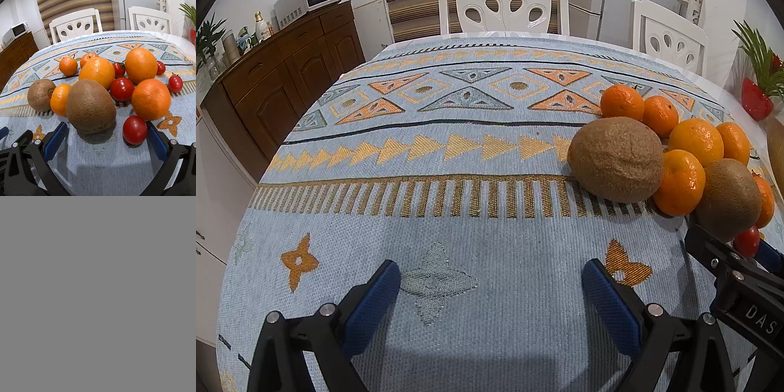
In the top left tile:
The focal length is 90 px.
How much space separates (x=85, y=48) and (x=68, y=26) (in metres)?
0.48

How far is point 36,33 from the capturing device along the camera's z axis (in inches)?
48.04

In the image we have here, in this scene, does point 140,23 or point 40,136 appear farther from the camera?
point 140,23

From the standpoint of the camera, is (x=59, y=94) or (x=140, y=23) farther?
(x=140, y=23)

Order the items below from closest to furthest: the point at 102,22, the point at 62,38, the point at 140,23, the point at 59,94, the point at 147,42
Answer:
the point at 59,94 < the point at 147,42 < the point at 140,23 < the point at 62,38 < the point at 102,22

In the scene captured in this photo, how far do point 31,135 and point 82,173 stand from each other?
10.4cm

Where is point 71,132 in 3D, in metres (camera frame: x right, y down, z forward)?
(-0.036, 0.046, 0.118)

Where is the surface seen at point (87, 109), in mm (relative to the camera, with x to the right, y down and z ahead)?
(-8, 9, 74)

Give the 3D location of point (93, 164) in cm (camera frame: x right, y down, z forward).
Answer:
(-0.6, 7.7, 8.8)

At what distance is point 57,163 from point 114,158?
0.246 feet

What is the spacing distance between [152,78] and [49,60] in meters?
0.30

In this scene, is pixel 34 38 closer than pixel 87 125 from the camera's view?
No

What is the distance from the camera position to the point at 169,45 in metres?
0.22

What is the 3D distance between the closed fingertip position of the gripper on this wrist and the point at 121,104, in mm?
35

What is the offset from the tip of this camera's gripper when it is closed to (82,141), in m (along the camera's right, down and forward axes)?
(-0.030, 0.020, -0.022)

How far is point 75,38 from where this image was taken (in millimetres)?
411

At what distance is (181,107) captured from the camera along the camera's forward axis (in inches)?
4.09

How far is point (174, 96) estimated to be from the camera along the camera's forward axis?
0.12m

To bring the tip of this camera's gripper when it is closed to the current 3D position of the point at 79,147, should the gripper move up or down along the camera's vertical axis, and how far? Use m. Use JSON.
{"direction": "down", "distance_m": 0.027}

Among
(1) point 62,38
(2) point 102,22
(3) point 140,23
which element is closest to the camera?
(3) point 140,23

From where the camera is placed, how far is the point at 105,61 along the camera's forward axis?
12.3cm

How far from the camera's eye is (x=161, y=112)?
0.253ft

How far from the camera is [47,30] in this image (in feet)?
4.13

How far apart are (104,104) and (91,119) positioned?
0.057 feet

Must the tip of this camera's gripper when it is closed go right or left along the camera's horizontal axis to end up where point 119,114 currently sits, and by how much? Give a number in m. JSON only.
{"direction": "right", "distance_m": 0.019}

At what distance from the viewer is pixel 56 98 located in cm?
11.1

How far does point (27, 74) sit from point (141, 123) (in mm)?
362
